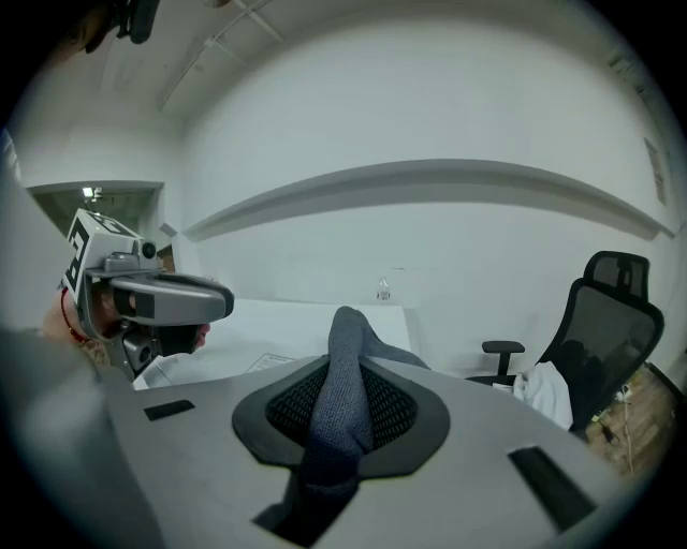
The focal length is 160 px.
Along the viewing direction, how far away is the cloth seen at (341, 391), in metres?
0.084 metres
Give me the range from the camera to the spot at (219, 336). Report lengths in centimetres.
22.4 centimetres
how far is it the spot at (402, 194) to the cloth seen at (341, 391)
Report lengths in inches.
34.9 inches
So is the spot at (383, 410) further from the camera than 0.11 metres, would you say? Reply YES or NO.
NO
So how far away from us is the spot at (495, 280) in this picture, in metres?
0.657 metres
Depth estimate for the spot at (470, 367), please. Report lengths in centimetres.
77.1 centimetres
